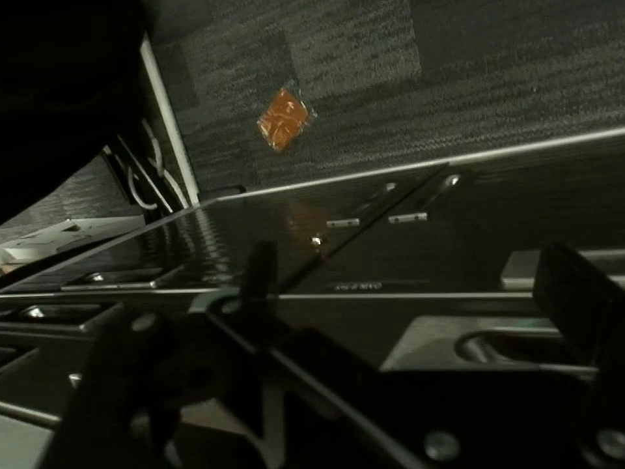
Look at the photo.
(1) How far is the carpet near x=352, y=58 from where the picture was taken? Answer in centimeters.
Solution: The camera is separated from the carpet near x=352, y=58 by 110.8 centimeters.
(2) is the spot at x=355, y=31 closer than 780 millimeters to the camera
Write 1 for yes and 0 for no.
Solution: 0
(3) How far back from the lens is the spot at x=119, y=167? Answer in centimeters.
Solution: The camera sees the spot at x=119, y=167 at a depth of 164.6 centimeters.
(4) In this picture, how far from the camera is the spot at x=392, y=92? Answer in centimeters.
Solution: The estimated depth of the spot at x=392, y=92 from the camera is 108.8 centimeters.
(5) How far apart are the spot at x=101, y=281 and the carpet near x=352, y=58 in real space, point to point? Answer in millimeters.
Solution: A straight line from the spot at x=101, y=281 to the carpet near x=352, y=58 would be 756 millimeters long.
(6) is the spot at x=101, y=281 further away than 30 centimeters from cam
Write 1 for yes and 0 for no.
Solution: 1
